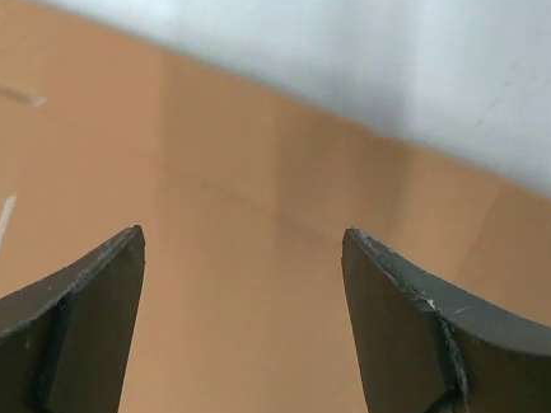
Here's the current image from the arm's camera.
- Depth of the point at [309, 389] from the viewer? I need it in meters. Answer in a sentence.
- From where the picture was taken, the point at [309, 389] is about 0.265 m away.
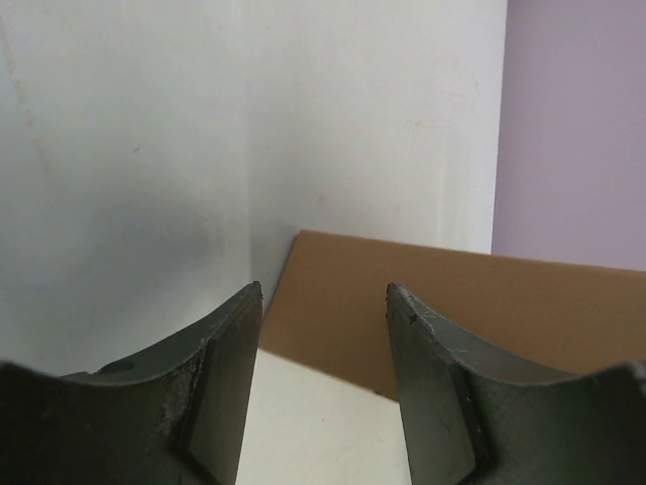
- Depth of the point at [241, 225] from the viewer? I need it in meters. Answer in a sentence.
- From where the picture was taken, the point at [241, 225] is about 0.167 m away.
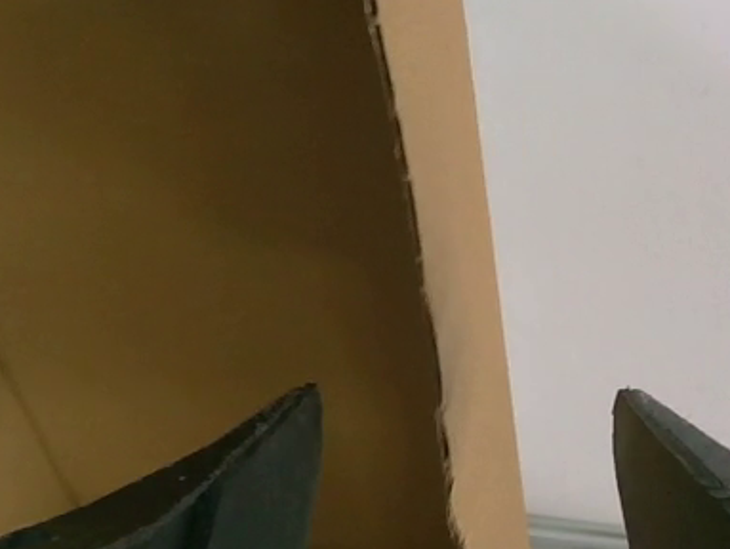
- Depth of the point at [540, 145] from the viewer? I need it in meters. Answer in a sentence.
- From where the picture was taken, the point at [540, 145] is about 0.632 m away.
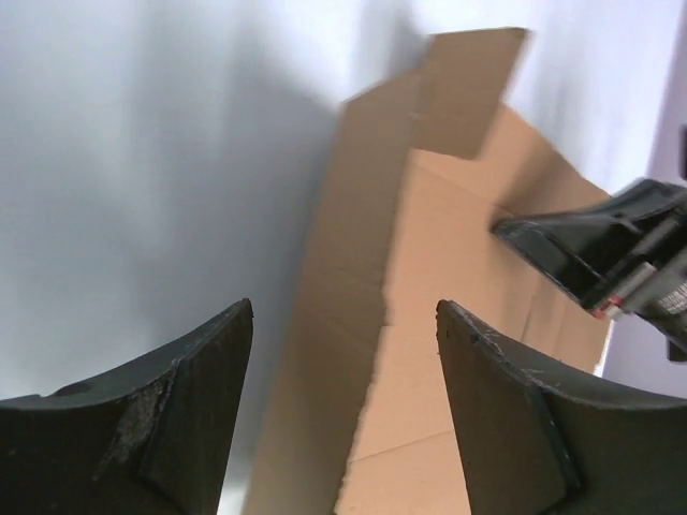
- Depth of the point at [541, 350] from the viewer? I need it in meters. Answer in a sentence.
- From where the picture was taken, the point at [541, 350] is about 0.444 m away.
